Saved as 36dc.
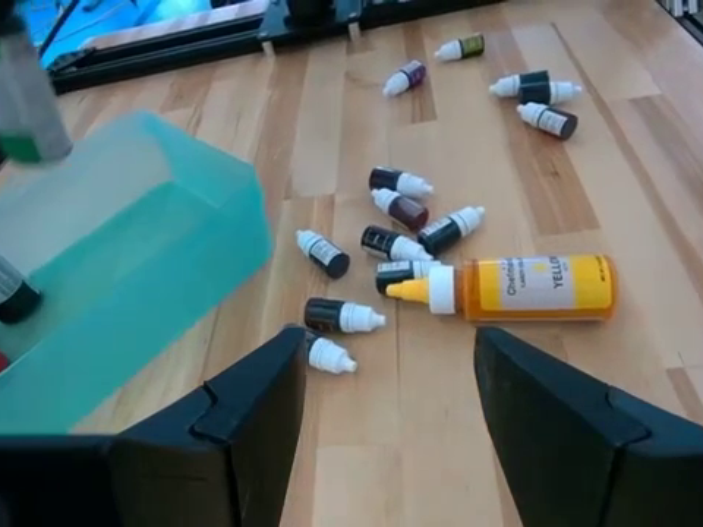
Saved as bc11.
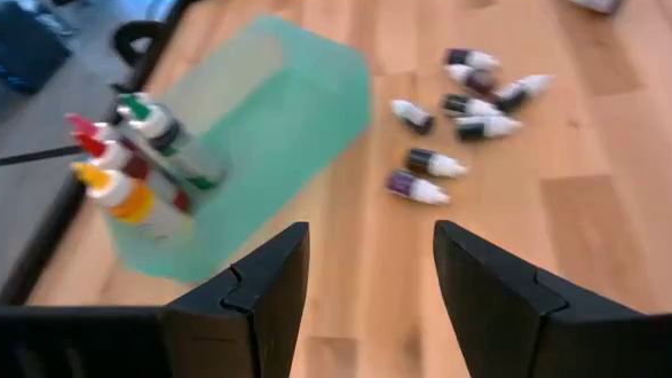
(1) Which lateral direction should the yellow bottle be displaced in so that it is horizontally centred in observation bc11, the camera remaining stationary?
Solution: Right
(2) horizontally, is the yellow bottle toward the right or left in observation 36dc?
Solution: Right
